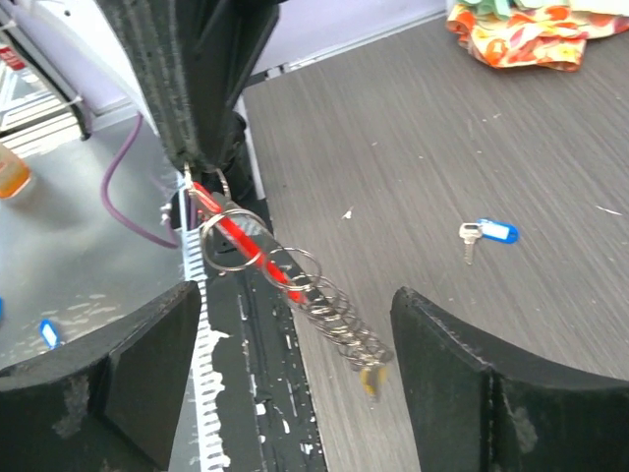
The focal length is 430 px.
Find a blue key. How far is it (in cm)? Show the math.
Position in the image: (499, 231)
Opposite edges: (480, 227), (519, 236)
Size in the image = √((519 - 480)² + (236 - 227)²) = 40 px
Actual size ≈ 4.3 cm
Depth = focal length × actual size / size in the image = 430 × 4.3 / 40 = 46.2 cm
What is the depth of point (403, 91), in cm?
63.6
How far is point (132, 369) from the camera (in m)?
0.09
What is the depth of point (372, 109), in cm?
63.2
